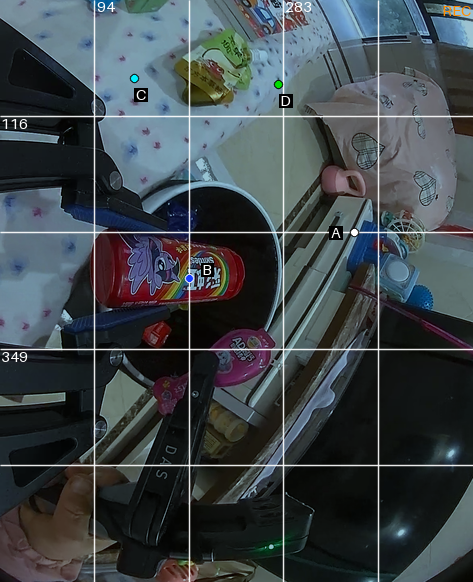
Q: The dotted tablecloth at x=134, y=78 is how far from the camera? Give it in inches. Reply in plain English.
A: I'd estimate 5.3 inches.
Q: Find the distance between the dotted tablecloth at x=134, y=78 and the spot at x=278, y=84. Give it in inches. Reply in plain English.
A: About 8.0 inches.
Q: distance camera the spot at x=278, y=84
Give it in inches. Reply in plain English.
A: That's 9.5 inches.
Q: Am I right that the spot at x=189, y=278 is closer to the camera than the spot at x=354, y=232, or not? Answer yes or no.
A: yes
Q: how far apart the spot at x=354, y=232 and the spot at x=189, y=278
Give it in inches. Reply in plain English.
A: Close to 44.0 inches.
